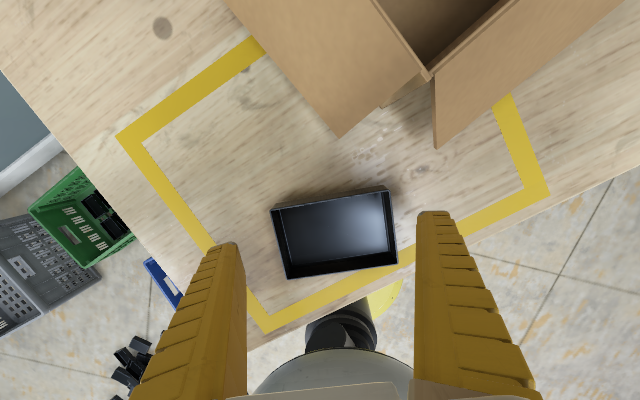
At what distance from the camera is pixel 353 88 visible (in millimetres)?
124

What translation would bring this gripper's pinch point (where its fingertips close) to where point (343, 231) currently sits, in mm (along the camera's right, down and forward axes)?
(15, -4, 42)

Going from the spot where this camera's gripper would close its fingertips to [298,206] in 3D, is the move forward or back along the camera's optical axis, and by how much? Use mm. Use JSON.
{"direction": "forward", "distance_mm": 38}

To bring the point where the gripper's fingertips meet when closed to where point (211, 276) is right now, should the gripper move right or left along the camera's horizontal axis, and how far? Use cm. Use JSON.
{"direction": "left", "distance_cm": 5.9}

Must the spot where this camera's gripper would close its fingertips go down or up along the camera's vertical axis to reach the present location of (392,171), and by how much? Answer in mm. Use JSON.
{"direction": "up", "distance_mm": 55}

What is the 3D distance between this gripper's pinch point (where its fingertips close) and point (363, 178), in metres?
0.07

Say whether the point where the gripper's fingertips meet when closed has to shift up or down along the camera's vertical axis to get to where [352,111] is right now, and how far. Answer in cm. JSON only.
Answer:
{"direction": "up", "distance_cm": 8.2}

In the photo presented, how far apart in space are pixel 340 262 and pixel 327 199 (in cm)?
6.4

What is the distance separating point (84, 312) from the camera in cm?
120.1

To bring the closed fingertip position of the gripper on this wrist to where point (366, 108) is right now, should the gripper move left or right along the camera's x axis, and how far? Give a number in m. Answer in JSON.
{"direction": "right", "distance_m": 0.020}

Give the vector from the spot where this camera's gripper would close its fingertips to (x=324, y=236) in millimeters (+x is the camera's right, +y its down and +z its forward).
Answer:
(-1, 1, 44)

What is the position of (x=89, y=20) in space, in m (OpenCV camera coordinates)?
(-0.173, -0.134, 0.177)

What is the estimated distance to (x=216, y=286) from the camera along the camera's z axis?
0.355 ft

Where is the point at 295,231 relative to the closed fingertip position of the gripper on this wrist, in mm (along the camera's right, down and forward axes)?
(-27, -4, 44)

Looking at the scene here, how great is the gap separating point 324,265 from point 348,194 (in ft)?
0.23

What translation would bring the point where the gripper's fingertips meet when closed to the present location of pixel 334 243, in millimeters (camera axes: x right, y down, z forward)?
(8, 7, 45)

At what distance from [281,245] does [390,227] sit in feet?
0.30

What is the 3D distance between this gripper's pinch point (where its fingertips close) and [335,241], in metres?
0.05

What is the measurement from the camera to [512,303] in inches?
42.93

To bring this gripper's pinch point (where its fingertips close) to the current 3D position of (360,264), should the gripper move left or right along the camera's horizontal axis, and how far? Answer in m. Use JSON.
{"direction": "right", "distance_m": 0.029}
